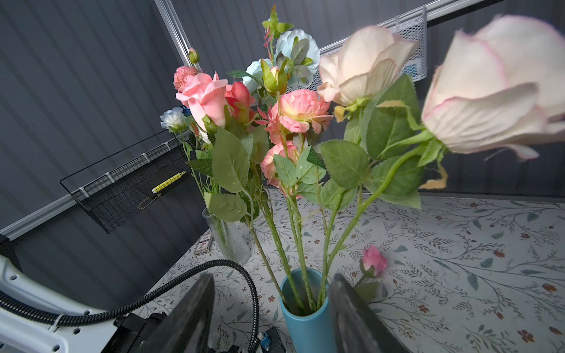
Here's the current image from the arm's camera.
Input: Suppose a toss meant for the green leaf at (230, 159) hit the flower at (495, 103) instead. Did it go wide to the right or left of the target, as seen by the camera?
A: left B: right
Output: B
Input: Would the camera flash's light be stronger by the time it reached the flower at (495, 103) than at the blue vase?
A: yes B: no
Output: A
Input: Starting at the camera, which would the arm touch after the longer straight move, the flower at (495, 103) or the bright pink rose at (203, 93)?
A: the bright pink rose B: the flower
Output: A
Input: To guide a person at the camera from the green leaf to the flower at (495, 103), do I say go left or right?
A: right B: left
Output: A
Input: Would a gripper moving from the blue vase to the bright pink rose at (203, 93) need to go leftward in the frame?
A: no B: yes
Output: B
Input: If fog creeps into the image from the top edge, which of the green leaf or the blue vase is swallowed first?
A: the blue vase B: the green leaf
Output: B
